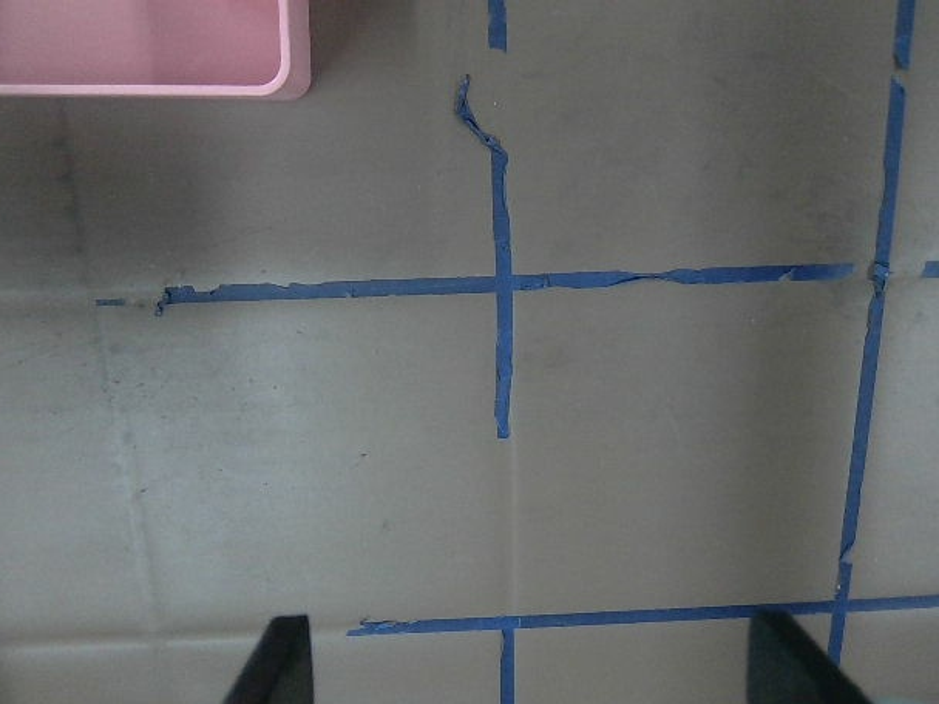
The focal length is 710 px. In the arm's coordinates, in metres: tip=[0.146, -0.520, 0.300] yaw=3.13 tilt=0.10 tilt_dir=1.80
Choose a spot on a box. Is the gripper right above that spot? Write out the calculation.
Box: pixel (128, 62)
Where the gripper would land: (481, 371)
Offset right in the image ≈ -0.197 m
Offset up in the image ≈ 0.188 m
Image right, in the arm's axes = (cos(yaw), sin(yaw)) = (cos(3.13), sin(3.13)) = (-1.000, 0.012)
Image up, in the arm's axes = (-sin(yaw), cos(yaw)) = (-0.012, -1.000)
Move = offset right × image right + offset up × image up = -0.197 × (-1.000, 0.012) + 0.188 × (-0.012, -1.000) = (0.195, -0.190) m
Goal = tip + move = (0.146, -0.520) + (0.195, -0.190) = (0.341, -0.710) m
Length of the move = √(0.195² + (-0.190)²) = 0.272 m
Lined up (within 0.02 m)? 0.272 ≥ 0.02, so no
